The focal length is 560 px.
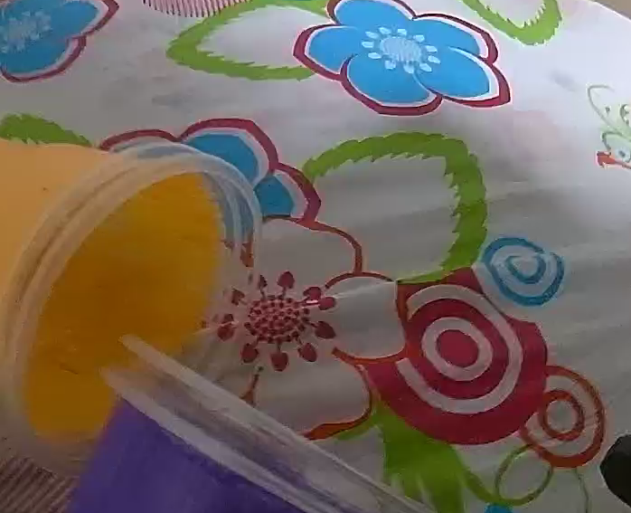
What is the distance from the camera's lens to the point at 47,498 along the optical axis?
0.13 meters

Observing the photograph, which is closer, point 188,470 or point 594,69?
point 188,470

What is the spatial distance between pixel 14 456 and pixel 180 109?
0.13m

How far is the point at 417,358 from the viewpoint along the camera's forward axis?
0.510ft

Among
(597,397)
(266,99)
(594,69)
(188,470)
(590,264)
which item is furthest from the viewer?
(594,69)

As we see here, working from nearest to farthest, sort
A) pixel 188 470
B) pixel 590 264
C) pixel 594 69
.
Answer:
pixel 188 470, pixel 590 264, pixel 594 69

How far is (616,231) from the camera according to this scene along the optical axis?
18.3 centimetres

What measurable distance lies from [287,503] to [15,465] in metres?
0.10

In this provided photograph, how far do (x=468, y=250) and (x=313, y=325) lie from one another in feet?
0.19

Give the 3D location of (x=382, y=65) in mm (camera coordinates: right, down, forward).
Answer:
(28, -77, 213)

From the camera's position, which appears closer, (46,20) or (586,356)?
(586,356)

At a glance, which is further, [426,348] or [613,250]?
[613,250]

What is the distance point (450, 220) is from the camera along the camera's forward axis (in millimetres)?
178

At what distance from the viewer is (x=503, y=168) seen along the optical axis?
0.627 feet

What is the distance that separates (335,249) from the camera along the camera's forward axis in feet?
0.56

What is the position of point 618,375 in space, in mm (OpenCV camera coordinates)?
(98, 32, 156)

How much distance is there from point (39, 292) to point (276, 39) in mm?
168

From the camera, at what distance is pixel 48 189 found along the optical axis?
3.86 inches

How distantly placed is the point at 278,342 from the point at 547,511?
9.2 centimetres

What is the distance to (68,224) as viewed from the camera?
8.8cm

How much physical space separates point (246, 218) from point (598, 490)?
5.30 inches

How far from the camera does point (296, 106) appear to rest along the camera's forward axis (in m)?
0.20

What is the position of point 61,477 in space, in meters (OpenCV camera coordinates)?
(-0.070, 0.060, 0.133)
